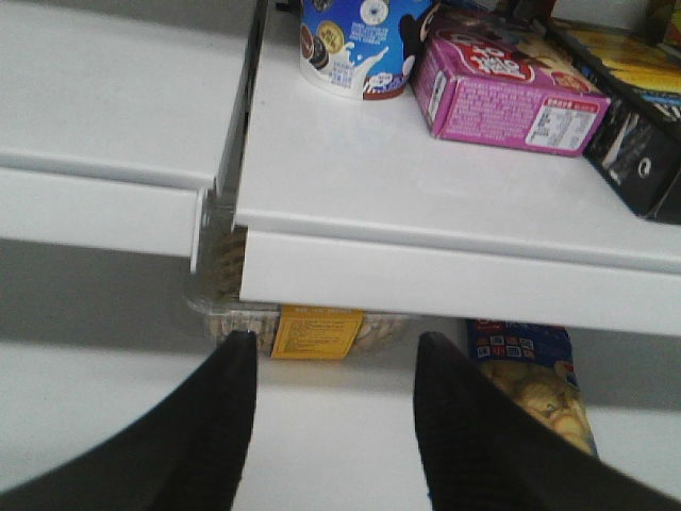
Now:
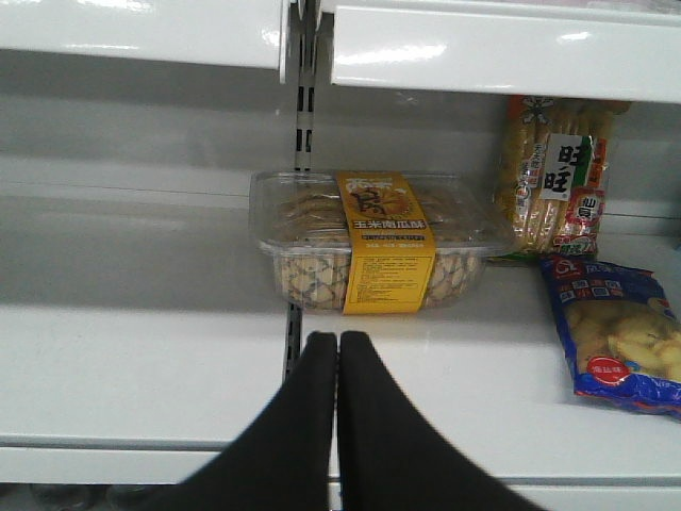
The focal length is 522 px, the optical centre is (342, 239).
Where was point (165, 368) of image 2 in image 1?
[86, 418]
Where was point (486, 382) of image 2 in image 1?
[397, 440]
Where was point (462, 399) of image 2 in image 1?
[372, 459]
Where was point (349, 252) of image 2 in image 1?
[278, 315]
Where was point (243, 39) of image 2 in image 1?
[155, 227]
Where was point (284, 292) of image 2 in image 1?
[213, 337]
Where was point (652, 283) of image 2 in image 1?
[563, 344]
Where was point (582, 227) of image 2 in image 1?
hidden
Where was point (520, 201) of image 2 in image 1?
hidden
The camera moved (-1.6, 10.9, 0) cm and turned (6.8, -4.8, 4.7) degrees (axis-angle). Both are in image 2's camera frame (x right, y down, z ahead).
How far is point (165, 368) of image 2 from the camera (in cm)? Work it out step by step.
Match in image 1: (86, 418)
Lens distortion: small
Without the rotation = (86, 418) rotated by (-6.8, 4.8, -4.7) degrees = (145, 502)
Shift in y = 502 - 368 = 134 px
Pixels from centre = 502 - 239 = 263 px
Depth = (focal length * move down - pixels from centre * move ahead) / shift = (522 * 10.9 - 263 * 0) / 134 = (5689.8 - 0) / 134 = 5689.8 / 134 = 42.5 cm
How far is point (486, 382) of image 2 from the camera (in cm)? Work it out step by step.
Match in image 1: (397, 440)
Lens distortion: small
Without the rotation = (397, 440) rotated by (-6.8, 4.8, -4.7) degrees = (466, 511)
Shift in y = 511 - 382 = 129 px
Pixels from centre = 511 - 239 = 272 px
Depth = (focal length * move down - pixels from centre * move ahead) / shift = (522 * 10.9 - 272 * 0) / 129 = (5689.8 - 0) / 129 = 5689.8 / 129 = 44.1 cm
